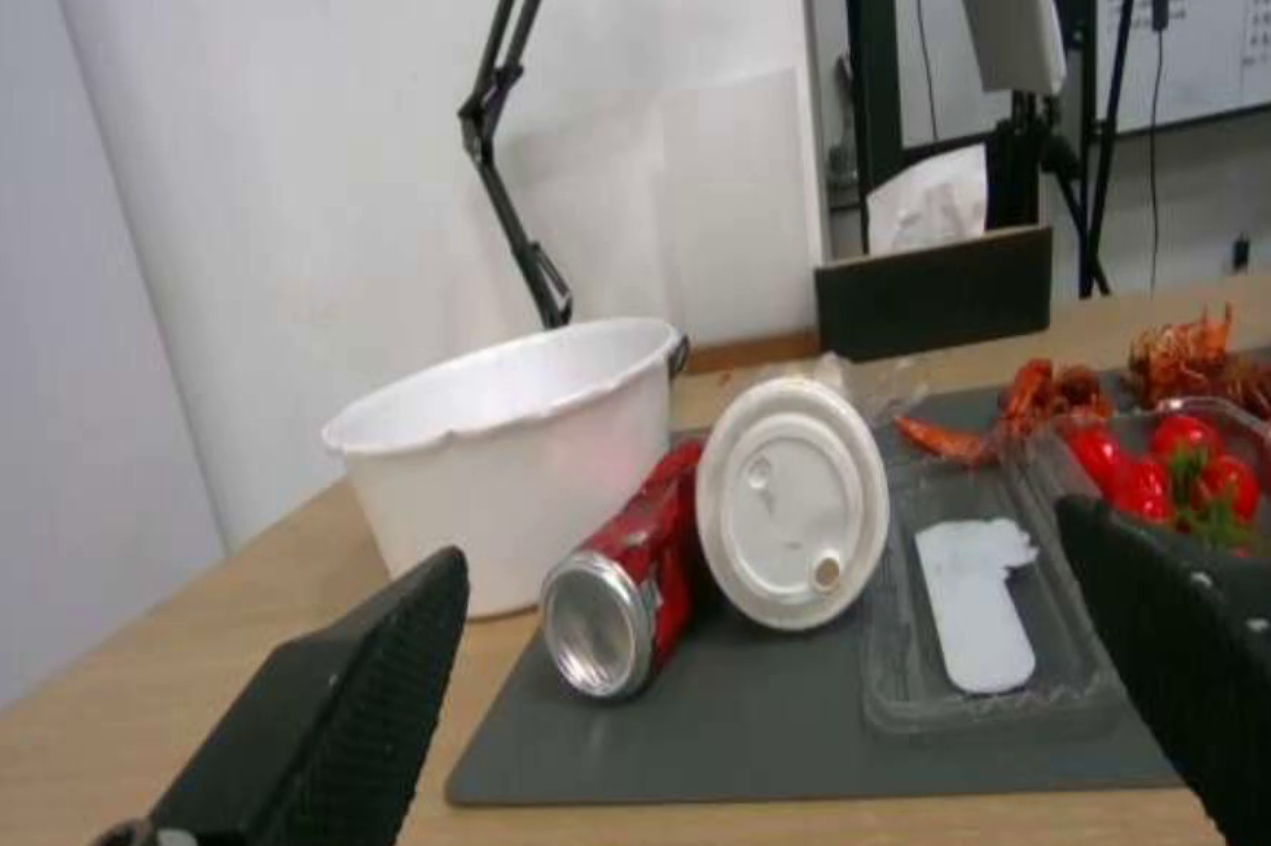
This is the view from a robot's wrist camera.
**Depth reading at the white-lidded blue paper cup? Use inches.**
13.0 inches.

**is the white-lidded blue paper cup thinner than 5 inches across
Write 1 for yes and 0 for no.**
1

